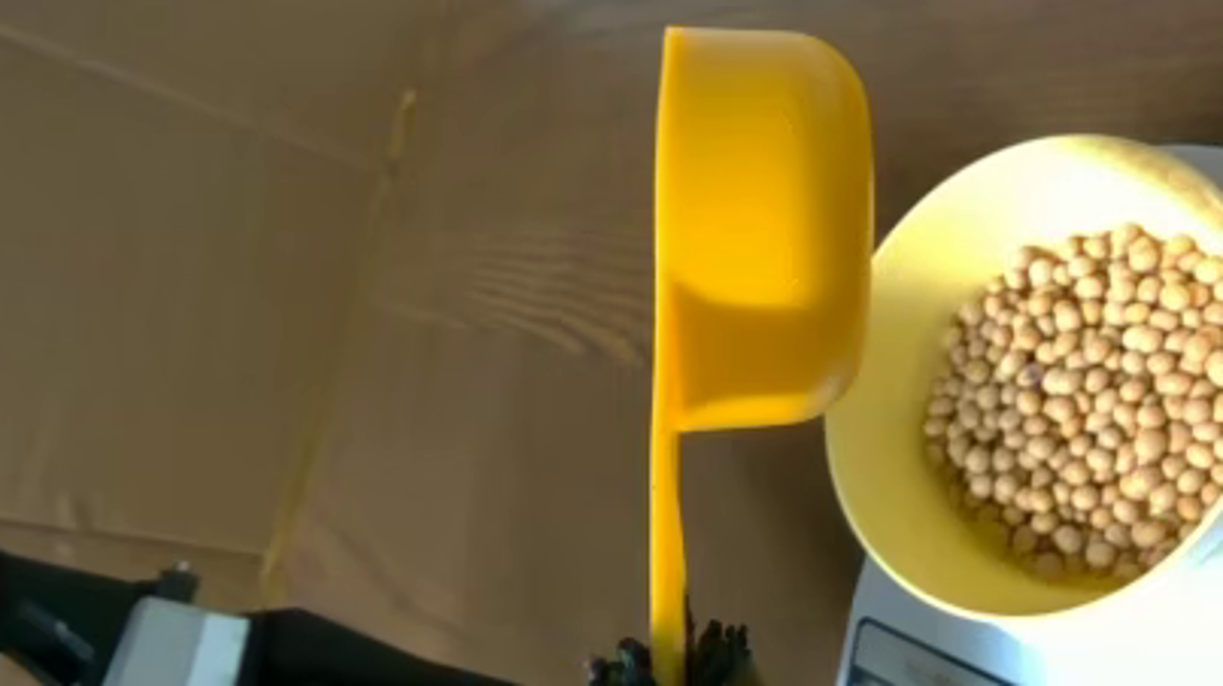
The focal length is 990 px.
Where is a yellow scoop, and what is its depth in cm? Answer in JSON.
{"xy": [763, 238], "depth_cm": 11.1}
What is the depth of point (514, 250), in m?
0.68
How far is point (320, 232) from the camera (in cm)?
90.8
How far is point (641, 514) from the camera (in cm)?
48.3
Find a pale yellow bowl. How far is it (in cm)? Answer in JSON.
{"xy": [1054, 189], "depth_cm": 25.5}
